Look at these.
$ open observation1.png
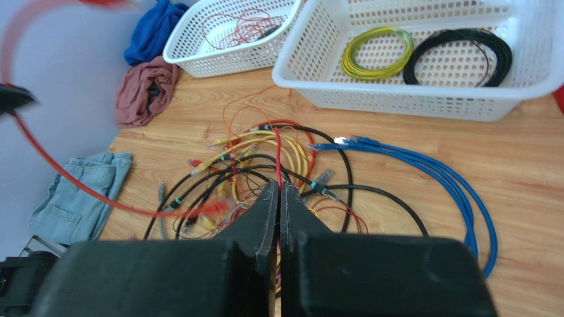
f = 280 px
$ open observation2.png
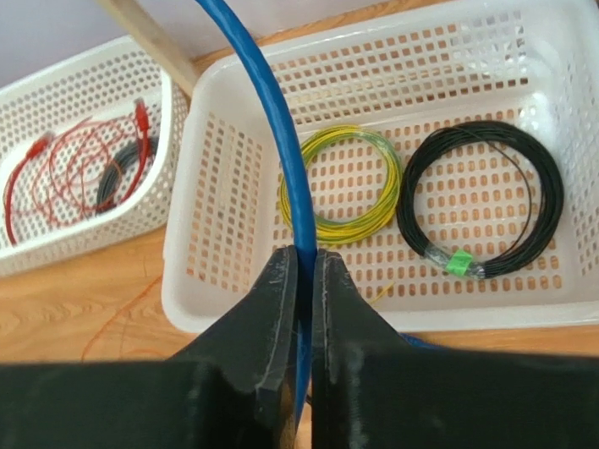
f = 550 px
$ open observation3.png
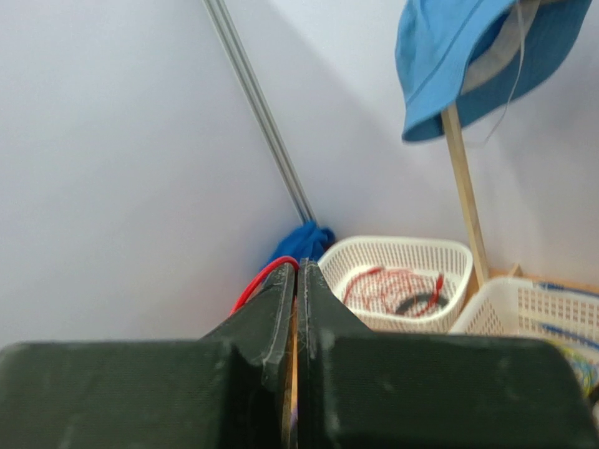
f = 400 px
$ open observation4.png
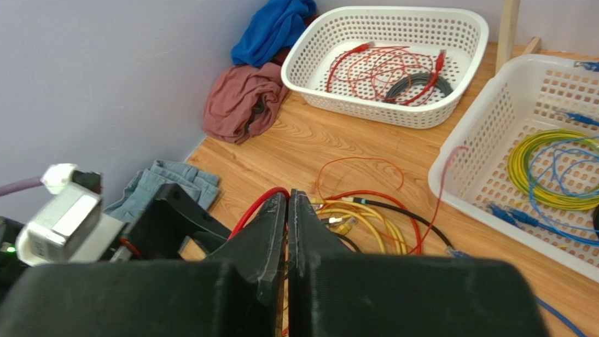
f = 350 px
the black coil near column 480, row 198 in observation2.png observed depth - 0.471 meters
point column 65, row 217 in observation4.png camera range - 0.213 meters
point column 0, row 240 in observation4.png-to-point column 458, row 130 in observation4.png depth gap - 0.239 meters
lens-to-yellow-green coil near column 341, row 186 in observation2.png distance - 0.530 meters
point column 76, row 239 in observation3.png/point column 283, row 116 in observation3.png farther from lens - Point column 283, row 116 in observation3.png
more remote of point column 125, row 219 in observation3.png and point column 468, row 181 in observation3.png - Point column 125, row 219 in observation3.png
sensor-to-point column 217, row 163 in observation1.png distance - 0.546 meters
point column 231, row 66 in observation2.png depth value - 0.515 meters
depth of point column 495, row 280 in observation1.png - 0.295 meters
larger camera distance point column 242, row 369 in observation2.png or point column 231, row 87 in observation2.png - Point column 231, row 87 in observation2.png
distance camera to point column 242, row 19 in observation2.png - 0.635 meters
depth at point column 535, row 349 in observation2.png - 0.417 meters
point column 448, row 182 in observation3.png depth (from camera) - 0.829 meters
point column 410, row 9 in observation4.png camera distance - 0.672 meters
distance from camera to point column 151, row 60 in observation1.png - 0.763 meters
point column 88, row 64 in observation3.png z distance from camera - 0.763 meters
